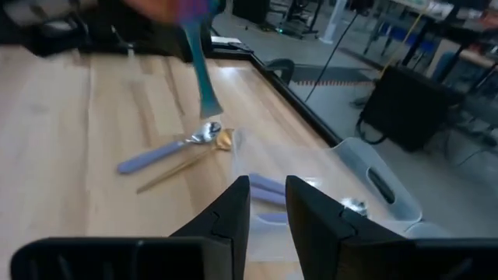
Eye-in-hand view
> Suppose an object were set at the exact midpoint of the lavender handle seen at x=261, y=183 and the pale blue handle seen at x=134, y=164. Would it show up left of the lavender handle seen at x=261, y=183 in the image?
a. no
b. yes
b. yes
> Which edge of the image, left or right, is the gripper closer to than the pale blue handle seen at x=134, y=164 is?
a. left
b. right
b. right
